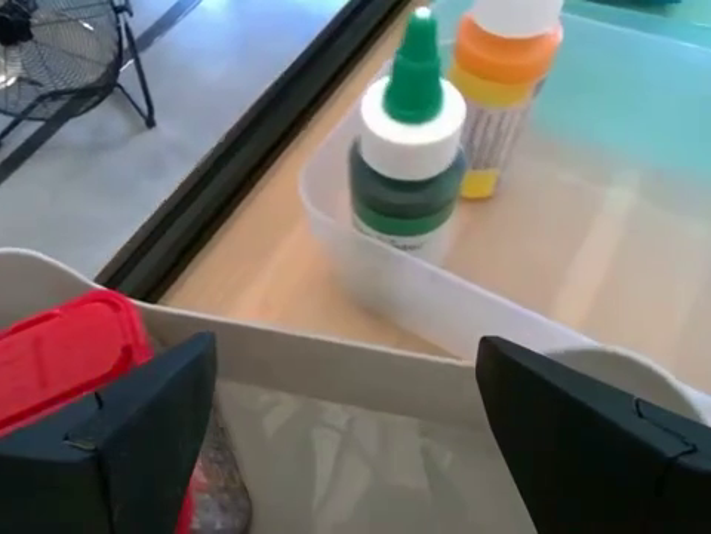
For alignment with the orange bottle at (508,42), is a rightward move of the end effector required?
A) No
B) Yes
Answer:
B)
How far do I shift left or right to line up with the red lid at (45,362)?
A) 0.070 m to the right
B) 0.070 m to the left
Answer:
B)
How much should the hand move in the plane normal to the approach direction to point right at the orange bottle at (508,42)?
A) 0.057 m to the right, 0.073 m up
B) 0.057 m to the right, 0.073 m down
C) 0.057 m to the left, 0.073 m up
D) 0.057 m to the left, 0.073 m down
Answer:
A)
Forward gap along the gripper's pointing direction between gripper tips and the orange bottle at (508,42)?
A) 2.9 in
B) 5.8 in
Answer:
A)
